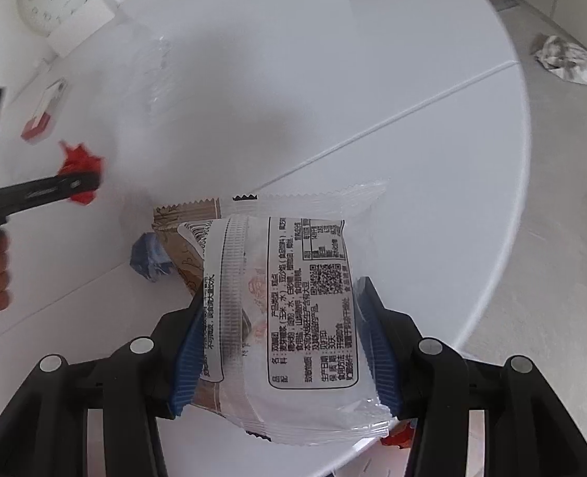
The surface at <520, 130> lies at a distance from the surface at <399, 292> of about 7 inches.
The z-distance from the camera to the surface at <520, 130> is 8 inches.
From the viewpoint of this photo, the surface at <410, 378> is 3 inches away.
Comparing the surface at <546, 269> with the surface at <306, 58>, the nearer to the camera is the surface at <306, 58>.
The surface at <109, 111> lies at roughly 15 inches from the camera.
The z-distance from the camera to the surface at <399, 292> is 8 inches.
